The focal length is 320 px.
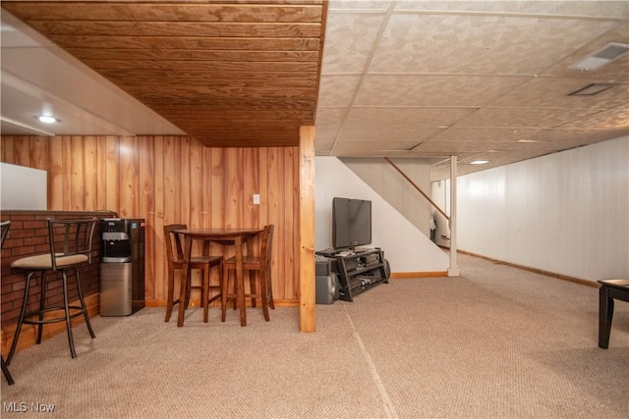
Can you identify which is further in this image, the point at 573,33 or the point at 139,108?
the point at 139,108

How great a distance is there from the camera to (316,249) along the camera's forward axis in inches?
210

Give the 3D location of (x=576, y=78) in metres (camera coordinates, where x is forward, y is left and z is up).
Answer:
(2.39, -1.94, 0.97)

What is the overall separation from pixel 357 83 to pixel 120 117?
2316mm

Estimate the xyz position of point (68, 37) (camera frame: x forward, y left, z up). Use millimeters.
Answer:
(1497, 1141, 797)

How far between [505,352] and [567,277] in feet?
12.0

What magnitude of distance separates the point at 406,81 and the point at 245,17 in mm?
1487

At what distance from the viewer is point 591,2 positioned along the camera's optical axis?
5.10 ft

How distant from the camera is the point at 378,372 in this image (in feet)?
7.02

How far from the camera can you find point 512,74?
2.32 m

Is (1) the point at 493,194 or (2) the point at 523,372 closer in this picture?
(2) the point at 523,372

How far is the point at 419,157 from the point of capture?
231 inches

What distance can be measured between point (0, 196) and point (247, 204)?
2.28 m

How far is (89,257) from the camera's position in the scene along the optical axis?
2598 millimetres

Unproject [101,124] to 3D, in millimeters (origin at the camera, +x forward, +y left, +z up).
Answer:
(3365, 2217, 891)

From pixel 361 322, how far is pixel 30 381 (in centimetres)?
251

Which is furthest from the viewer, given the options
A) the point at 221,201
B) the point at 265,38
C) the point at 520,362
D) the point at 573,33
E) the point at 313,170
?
the point at 221,201

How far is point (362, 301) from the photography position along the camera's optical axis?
3.96m

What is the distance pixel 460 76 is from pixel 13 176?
4146 millimetres

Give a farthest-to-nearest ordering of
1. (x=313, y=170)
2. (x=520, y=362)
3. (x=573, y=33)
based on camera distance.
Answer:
1. (x=313, y=170)
2. (x=520, y=362)
3. (x=573, y=33)

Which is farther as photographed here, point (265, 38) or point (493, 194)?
point (493, 194)

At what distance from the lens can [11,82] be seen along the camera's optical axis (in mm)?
2379

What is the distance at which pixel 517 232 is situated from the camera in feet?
20.5
